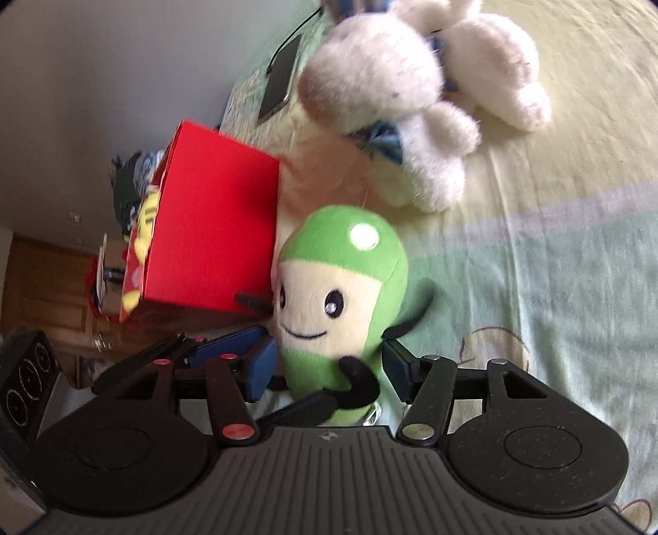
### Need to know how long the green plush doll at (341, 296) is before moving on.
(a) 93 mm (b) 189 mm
a

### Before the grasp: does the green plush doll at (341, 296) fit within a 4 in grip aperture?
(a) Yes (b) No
a

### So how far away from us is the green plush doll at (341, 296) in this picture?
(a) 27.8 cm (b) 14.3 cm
b

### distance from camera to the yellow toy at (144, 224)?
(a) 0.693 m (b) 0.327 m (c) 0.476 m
b

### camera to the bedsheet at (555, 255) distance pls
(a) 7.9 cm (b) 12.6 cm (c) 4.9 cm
b

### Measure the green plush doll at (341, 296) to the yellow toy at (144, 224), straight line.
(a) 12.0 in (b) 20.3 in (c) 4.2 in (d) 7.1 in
a

